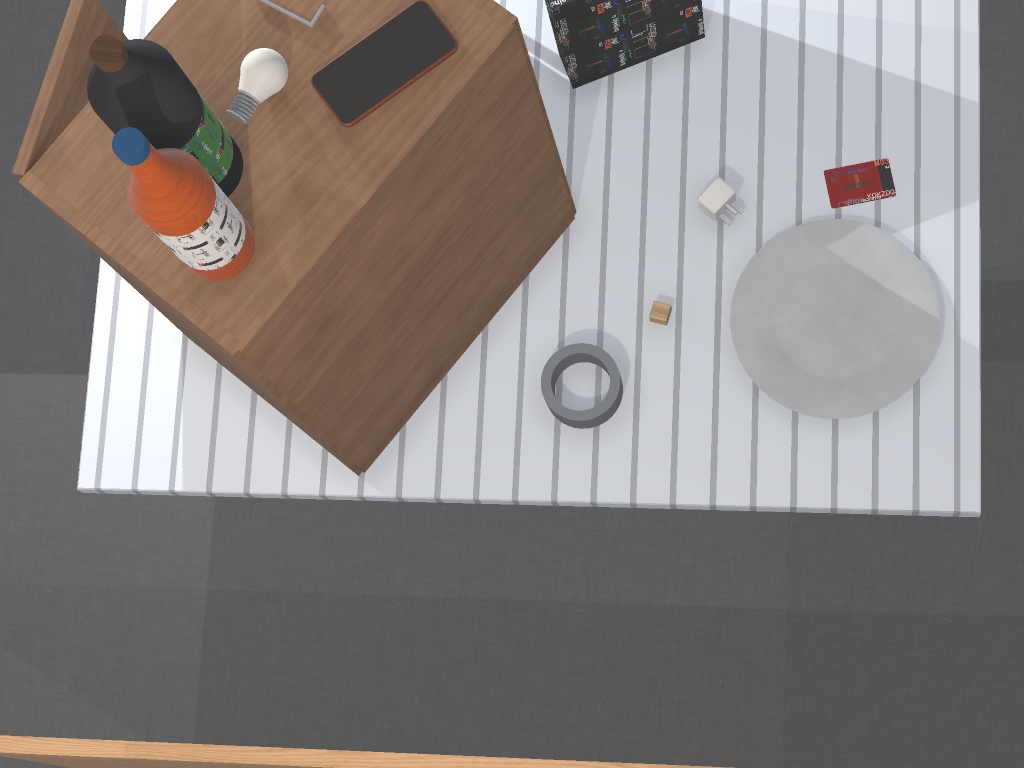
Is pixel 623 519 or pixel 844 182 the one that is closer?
pixel 844 182

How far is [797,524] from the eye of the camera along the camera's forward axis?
11.476 feet

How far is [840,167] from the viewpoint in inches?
105.60

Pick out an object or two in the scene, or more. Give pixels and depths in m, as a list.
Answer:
- charger (718, 201): 2.653 m
- phone (384, 63): 2.101 m

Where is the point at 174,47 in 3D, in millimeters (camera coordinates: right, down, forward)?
(-355, -354, 2145)

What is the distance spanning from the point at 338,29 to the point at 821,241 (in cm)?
80.6

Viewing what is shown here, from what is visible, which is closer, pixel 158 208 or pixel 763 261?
pixel 158 208

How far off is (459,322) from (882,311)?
54.6 centimetres

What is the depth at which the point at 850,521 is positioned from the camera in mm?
3488

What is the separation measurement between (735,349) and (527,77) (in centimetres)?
56.3

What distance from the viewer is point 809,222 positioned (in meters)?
2.654

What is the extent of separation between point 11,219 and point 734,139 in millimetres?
1660

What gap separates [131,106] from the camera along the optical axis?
185.5 cm

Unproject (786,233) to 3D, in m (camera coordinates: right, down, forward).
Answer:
(0.358, -0.196, 2.655)

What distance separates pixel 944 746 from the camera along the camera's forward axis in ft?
11.090

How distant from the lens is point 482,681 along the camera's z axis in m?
3.503

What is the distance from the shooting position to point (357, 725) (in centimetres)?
351.3

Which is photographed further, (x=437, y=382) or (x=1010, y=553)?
(x=1010, y=553)
